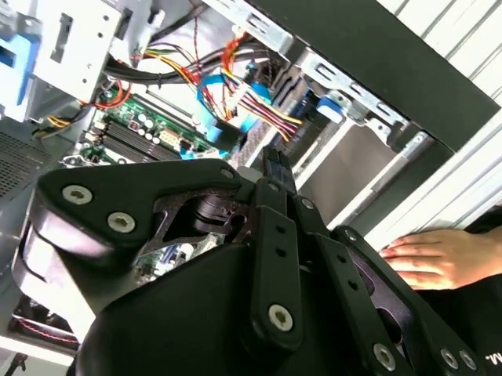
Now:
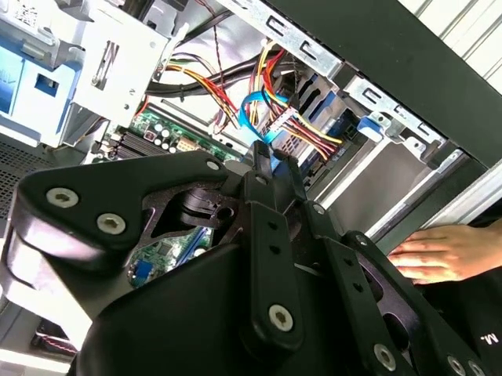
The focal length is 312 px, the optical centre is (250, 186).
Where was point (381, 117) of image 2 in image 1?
[341, 97]
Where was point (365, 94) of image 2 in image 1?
[318, 70]
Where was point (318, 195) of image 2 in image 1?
hidden
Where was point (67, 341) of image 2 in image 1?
[46, 326]
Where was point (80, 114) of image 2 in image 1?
[50, 93]
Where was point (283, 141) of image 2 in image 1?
[255, 128]
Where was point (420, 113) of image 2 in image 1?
[377, 91]
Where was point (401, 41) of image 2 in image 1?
[348, 13]
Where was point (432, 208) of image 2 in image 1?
[399, 195]
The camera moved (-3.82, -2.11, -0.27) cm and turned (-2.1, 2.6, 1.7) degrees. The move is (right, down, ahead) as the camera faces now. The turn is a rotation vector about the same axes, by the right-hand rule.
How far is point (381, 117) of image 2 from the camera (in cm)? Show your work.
Match in image 1: (341, 97)
Lens distortion: small
With the camera's turn undone = (341, 97) rotated by (2.1, -2.6, -1.7) degrees = (324, 83)
Shift in x = 324 - 381 = -57 px
Pixels from centre = 324 - 250 = 74 px
Depth = (focal length * move right - pixels from centre * move ahead) / shift = (312 * (-3.82) - 74 * (-0.27)) / (-57) = (-1191.84 - (-19.98)) / (-57) = -1171.86 / (-57) = 20.6 cm
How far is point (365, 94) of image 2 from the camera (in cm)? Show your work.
Match in image 1: (318, 70)
Lens distortion: small
With the camera's turn undone = (318, 70) rotated by (2.1, -2.6, -1.7) degrees = (301, 56)
Shift in x = 301 - 365 = -64 px
Pixels from centre = 301 - 250 = 51 px
Depth = (focal length * move right - pixels from centre * move ahead) / shift = (312 * (-3.82) - 51 * (-0.27)) / (-64) = (-1191.84 - (-13.77)) / (-64) = -1178.07 / (-64) = 18.4 cm
